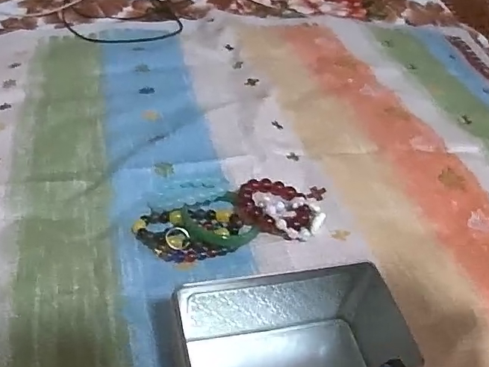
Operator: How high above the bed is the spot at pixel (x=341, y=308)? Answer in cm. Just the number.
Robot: 1.7
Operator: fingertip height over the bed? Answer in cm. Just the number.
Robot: 16.7
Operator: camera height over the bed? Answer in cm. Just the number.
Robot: 28.6
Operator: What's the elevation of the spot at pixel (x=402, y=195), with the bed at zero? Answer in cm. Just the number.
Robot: 0.0
